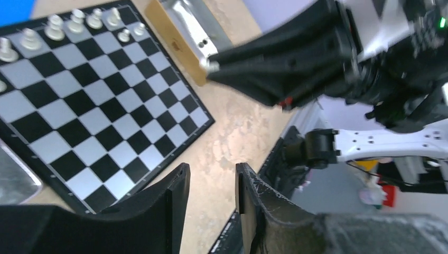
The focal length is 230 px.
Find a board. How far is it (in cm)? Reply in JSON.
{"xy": [104, 114], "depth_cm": 34.2}
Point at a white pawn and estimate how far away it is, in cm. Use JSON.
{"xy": [94, 18], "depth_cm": 35.2}
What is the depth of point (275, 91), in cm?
23.1
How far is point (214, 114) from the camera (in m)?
0.502
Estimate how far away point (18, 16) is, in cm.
31.2
